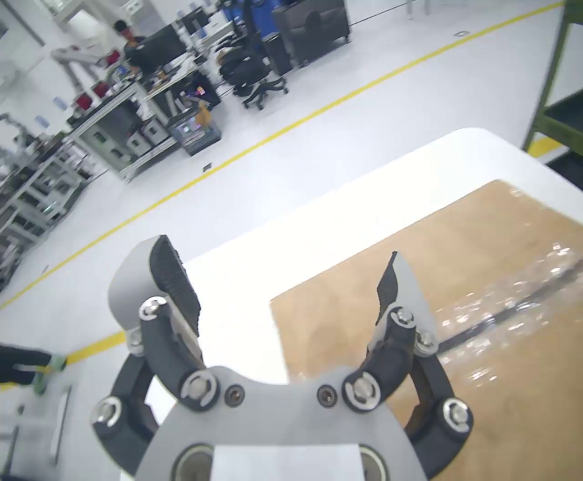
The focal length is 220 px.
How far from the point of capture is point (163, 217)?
209.9 cm

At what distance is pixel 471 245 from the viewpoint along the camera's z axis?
8.45 inches

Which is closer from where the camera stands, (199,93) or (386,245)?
(386,245)

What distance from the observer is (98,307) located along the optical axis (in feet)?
5.637

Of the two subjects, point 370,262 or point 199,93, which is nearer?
point 370,262

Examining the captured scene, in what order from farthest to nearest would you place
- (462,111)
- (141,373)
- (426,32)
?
(426,32) > (462,111) > (141,373)

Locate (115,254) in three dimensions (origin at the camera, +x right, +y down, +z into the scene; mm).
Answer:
(-1668, 124, 2077)

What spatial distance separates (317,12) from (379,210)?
3158 millimetres

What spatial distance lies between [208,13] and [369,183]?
5.043m

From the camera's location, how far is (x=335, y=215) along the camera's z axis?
0.511 meters

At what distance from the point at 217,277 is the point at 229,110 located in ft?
10.125

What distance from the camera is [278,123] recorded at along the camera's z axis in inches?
86.16

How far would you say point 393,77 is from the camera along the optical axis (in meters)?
1.830

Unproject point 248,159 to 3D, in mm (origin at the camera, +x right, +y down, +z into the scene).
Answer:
(-338, -785, 2047)

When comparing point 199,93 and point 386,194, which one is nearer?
point 386,194

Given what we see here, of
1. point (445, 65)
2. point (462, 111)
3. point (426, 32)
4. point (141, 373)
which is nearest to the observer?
point (141, 373)

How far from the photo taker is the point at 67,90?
3.708m

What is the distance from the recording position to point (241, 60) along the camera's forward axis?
230.1 cm

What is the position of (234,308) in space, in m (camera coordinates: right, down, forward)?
(-0.112, 0.150, 0.489)

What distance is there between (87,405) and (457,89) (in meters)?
3.244

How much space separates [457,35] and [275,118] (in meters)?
1.915

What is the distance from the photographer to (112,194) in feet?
10.174

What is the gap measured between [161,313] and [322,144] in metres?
1.862
